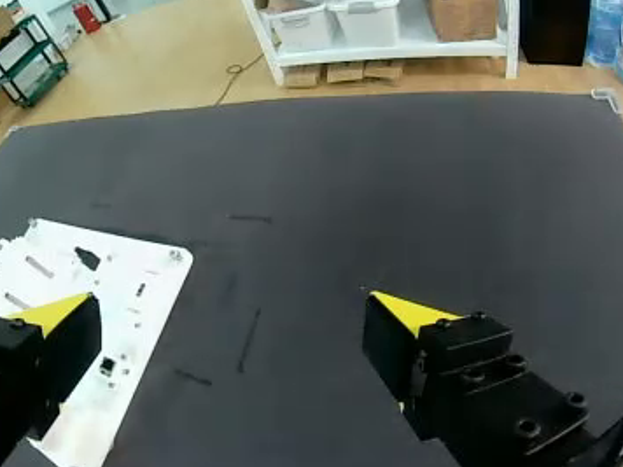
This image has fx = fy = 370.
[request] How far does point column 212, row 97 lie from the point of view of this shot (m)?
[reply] Roughly 1.692 m.
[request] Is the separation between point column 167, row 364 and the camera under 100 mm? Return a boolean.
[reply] false
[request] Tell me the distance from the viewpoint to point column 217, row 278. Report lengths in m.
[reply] The camera is 0.329 m from point column 217, row 278.
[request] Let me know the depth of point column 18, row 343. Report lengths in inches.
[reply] It's roughly 2.4 in from the lens.
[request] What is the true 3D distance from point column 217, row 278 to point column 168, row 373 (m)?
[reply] They're about 0.098 m apart.
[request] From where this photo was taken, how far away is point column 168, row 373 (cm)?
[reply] 28.6 cm from the camera.
